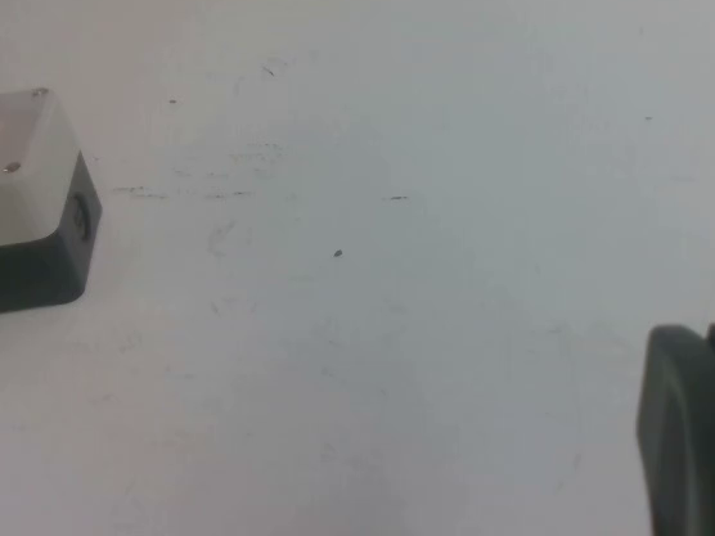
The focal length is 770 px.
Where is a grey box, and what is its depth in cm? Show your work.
Pixel: (36, 194)
Edge pixels: (50, 91), (50, 305)
Size in the image = 305 - 91 = 214 px
True size ≈ 9.1 cm
Distance = focal length × true size / size in the image = 770 × 9.1 / 214 = 32.7 cm
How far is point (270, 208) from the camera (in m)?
0.366
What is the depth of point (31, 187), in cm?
29.7
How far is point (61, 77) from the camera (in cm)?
47.8
